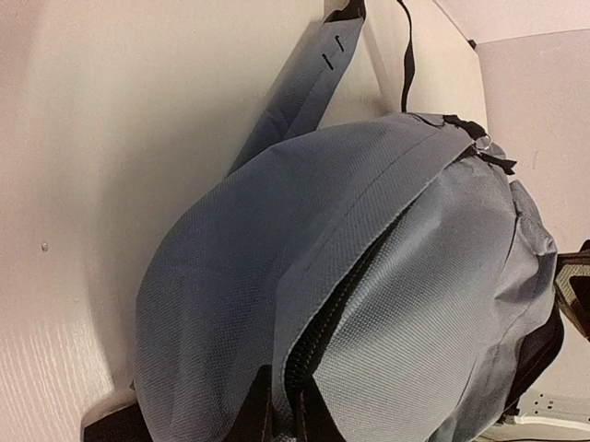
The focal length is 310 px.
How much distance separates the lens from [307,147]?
5.46 inches

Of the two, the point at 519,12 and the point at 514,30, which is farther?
the point at 514,30

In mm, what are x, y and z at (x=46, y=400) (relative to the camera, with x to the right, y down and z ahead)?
(-129, 99, 113)

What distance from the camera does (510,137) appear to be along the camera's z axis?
59.1 cm

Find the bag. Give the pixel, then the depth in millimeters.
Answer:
(221,276), 121 millimeters

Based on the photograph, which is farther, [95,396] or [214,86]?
[214,86]

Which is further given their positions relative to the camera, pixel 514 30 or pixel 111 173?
pixel 514 30

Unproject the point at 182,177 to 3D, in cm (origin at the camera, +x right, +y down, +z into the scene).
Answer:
(-5.8, -2.1, 16.8)

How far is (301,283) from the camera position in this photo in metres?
0.092

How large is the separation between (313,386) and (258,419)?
2.0cm

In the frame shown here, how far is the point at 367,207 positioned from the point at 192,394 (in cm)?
9.4

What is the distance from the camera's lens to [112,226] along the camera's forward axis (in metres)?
0.143

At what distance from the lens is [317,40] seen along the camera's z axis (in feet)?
0.747

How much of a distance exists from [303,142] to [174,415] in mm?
132

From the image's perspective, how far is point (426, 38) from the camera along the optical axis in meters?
0.383

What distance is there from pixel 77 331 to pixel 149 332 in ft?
0.166

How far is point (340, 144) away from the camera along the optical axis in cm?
13.3

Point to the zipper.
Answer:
(347, 295)

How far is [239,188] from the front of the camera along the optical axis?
0.139 m
